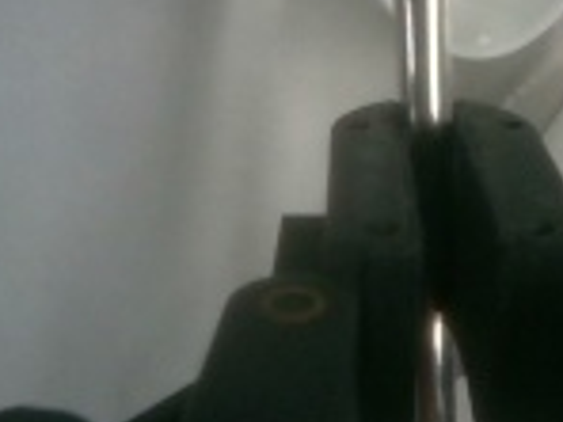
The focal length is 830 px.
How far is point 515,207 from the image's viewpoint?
74 millimetres

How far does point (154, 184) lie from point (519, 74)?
0.242 ft

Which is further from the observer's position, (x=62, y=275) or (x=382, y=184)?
(x=62, y=275)

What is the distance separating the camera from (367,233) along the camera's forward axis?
0.07m

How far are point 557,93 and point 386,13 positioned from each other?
4.0 cm

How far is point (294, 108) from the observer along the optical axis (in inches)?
6.00

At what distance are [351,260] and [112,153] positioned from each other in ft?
0.28

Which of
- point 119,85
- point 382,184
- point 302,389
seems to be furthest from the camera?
point 119,85

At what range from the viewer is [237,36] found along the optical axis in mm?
149

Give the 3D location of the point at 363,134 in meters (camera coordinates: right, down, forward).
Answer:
(0.009, -0.009, 0.093)

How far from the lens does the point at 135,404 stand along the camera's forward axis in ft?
0.50

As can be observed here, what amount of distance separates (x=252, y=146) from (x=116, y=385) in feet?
0.16

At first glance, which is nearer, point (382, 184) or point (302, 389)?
point (302, 389)

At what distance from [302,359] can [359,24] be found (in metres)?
0.10

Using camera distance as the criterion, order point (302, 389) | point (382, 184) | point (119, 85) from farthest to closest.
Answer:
point (119, 85)
point (382, 184)
point (302, 389)

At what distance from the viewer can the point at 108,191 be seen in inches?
5.84

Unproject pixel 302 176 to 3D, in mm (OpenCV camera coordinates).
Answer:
(4, -7, 154)

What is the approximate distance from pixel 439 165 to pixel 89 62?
0.253ft

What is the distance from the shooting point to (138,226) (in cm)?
15.0

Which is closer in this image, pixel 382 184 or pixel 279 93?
pixel 382 184

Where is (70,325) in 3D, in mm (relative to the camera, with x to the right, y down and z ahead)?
(-36, 19, 150)

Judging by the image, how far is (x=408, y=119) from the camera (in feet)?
0.30

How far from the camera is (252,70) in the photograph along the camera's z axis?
15.0cm
